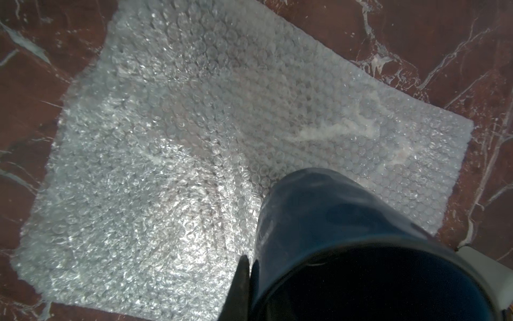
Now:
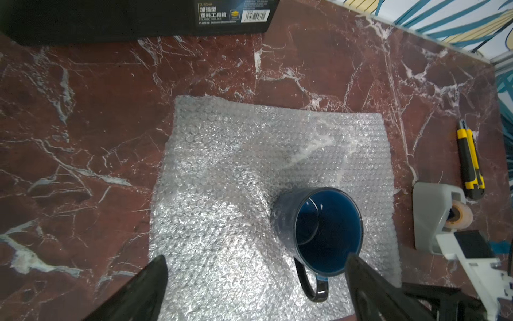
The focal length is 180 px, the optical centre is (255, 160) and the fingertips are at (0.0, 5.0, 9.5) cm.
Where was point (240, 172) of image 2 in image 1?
[215, 113]
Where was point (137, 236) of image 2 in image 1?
[42, 139]
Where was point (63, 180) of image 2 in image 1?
out of view
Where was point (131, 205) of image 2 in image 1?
[43, 92]
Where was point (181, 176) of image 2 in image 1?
[119, 75]
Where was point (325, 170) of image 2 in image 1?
[343, 169]
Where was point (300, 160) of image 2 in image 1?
[313, 139]
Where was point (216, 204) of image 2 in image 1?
[162, 142]
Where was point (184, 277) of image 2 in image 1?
[90, 216]
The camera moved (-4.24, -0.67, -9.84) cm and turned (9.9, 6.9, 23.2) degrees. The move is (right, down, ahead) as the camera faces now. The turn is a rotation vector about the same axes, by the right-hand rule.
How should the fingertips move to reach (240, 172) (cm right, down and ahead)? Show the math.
Same point in image 1: (215, 113)
Lens distortion: small
Without the rotation = (215, 113) rotated by (-9.9, -6.9, -23.2) degrees = (184, 167)
Shift in x = 184 − 240 = -56 px
Pixels from centre = 184 − 255 = -71 px
Depth = (focal length × move right − pixels from centre × move ahead) ÷ shift = (180 × (-4.24) − (-71) × (-9.84)) ÷ (-56) = (-763.2 − 698.64) ÷ (-56) = -1461.84 ÷ (-56) = 26.1 cm
Right of the camera = (x − centre x) × depth ÷ focal length = (240 − 255) × 26.1 ÷ 180 = -2.2 cm
Down from the camera = (y − centre y) × depth ÷ focal length = (172 − 160) × 26.1 ÷ 180 = 1.7 cm
Offset = (right, down, depth) − fingertips = (-2.2, 1.7, 26.1) − (0.0, 5.0, 9.5) = (-2.2, -3.3, 16.6) cm
Between the fingers? no
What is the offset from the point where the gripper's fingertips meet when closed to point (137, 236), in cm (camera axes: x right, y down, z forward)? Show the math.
Same point in image 1: (42, 139)
Lens distortion: small
Without the rotation = (42, 139) rotated by (-9.9, -6.9, -23.2) degrees = (-11, 278)
Shift in x = -11 − 137 = -148 px
Pixels from centre = -11 − 255 = -266 px
Depth = (focal length × move right − pixels from centre × move ahead) ÷ shift = (180 × (-4.24) − (-266) × (-9.84)) ÷ (-148) = (-763.2 − 2617.44) ÷ (-148) = -3380.64 ÷ (-148) = 22.8 cm
Right of the camera ≈ -15.0 cm
Down from the camera ≈ 9.1 cm
Offset = (right, down, depth) − fingertips = (-15.0, 9.1, 22.8) − (0.0, 5.0, 9.5) = (-15.0, 4.1, 13.3) cm
Between the fingers? no
